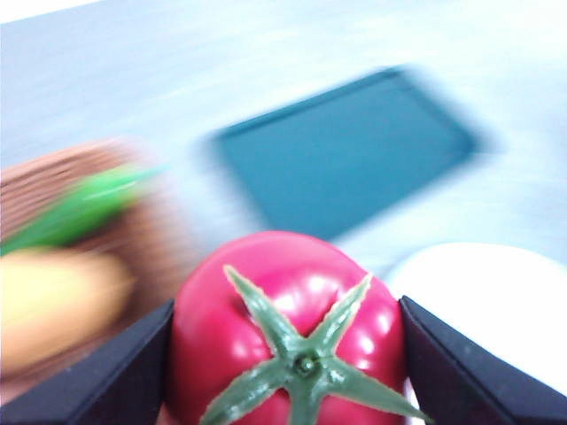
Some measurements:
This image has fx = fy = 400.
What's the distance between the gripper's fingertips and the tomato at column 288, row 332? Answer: 1.0in
